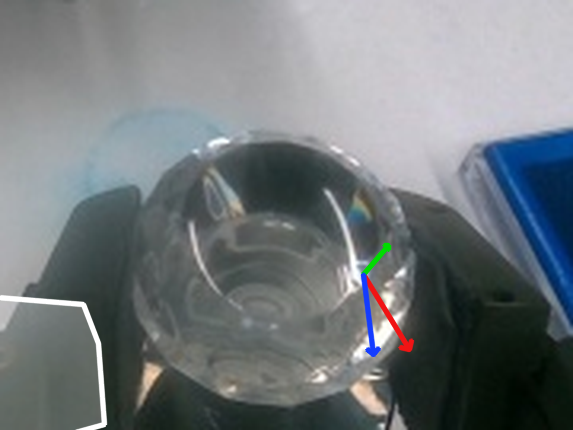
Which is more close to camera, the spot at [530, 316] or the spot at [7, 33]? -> I'd say the spot at [530, 316].
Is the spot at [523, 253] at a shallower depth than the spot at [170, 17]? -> yep
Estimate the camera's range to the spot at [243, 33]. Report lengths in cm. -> It's 23.3 centimetres away.
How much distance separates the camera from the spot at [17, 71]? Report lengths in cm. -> 21.1 centimetres, roughly.
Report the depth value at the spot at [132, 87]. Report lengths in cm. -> Estimated at 21.5 centimetres.
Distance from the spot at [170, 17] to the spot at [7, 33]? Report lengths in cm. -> Around 5.4 centimetres.
